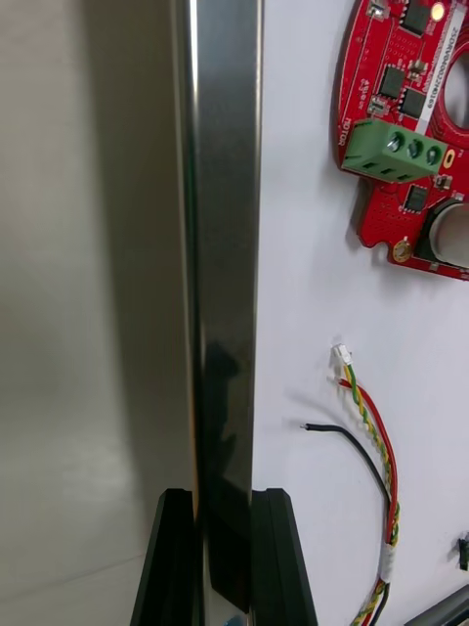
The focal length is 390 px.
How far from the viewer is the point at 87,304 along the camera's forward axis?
107 mm

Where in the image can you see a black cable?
(363, 454)
